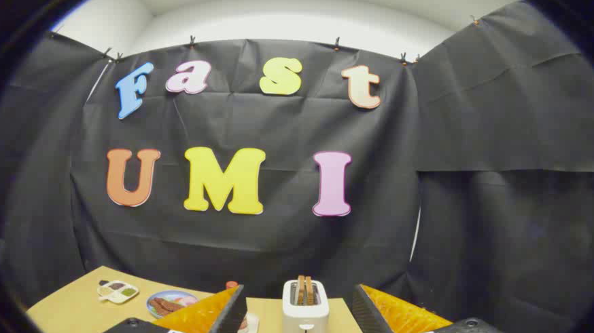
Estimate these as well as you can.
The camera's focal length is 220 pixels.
How far away from the viewer does the spot at <336, 296> sit?
About 829 millimetres.
How far apart, point to point, are the spot at <336, 296> and the spot at <196, 56>?
About 1597 millimetres.
In this picture, how far from the camera is the spot at <201, 76>?
About 956 millimetres.
How do the spot at <202, 275> and the spot at <196, 56> compare, which is closer to the camera?
The spot at <202, 275>.
Looking at this photo, what's the depth of the spot at <146, 308>?
About 459 millimetres.
What's the range from the camera to the spot at <382, 180>?
About 927 millimetres.
I'd like the distance from the camera to the spot at <438, 312>.
About 554 millimetres.
